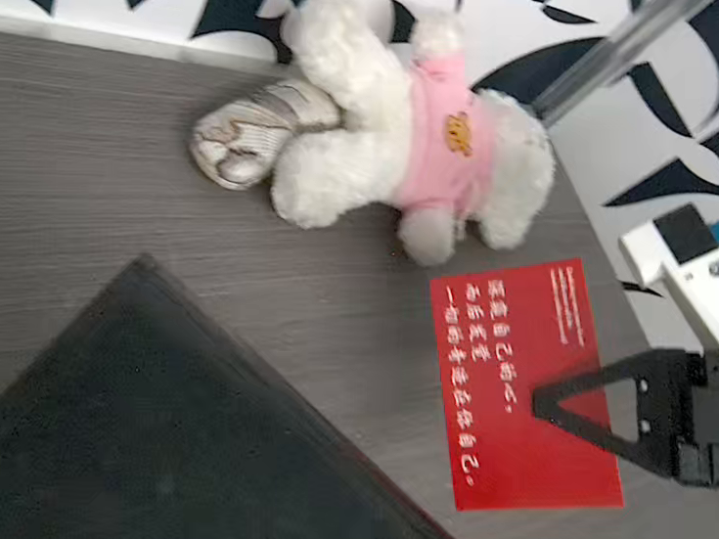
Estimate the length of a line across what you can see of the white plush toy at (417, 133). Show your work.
Real span ≈ 29.4 cm
Endpoints: (266, 87), (552, 175)
Span in pixels = √((552 − 266)² + (175 − 87)²) = 299 px
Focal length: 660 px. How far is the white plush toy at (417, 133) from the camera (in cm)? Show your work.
Depth = focal length × real span ÷ span in pixels = 660 × 29.4 ÷ 299 = 64.9 cm
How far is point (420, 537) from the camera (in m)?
0.264
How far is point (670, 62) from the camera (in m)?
0.805
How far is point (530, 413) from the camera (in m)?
0.395
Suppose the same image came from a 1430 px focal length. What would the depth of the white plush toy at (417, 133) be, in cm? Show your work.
Depth = focal length × real span ÷ span in pixels = 1430 × 29.4 ÷ 299 = 140.6 cm
